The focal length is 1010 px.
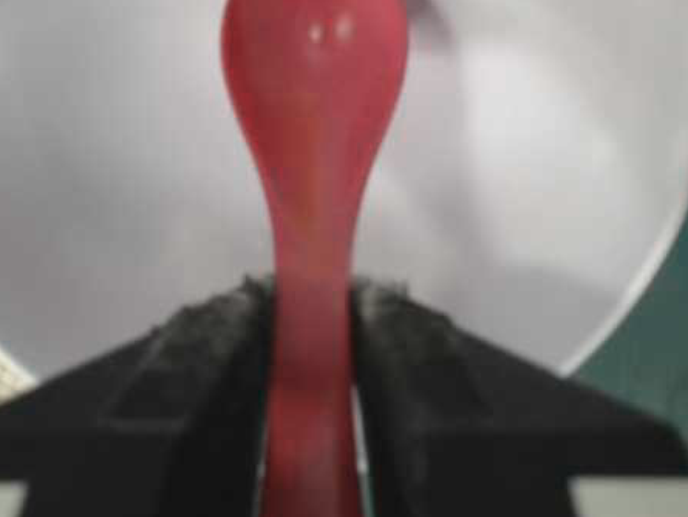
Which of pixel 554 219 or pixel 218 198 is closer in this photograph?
pixel 554 219

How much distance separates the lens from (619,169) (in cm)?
19.3

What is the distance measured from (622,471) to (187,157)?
0.168m

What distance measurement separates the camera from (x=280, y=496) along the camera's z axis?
15.3 cm

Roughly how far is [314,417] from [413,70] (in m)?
0.102

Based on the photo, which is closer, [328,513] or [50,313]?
[328,513]

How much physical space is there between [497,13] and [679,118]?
0.190 feet

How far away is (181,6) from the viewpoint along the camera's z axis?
0.742 feet

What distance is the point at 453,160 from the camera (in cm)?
22.9

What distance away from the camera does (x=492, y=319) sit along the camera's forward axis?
208 mm

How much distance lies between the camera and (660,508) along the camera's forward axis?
78 millimetres

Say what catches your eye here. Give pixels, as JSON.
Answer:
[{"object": "glossy pink-red soup spoon", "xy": [313, 70]}]

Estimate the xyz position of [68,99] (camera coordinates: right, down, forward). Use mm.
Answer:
(-60, -35, 218)

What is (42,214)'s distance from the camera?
0.211 metres

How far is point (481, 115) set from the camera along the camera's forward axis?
0.745 ft

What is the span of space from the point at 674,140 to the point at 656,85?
1.2 cm

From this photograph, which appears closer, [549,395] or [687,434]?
[549,395]

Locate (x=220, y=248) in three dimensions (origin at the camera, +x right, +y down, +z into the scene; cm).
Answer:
(-2.8, -0.2, 23.1)
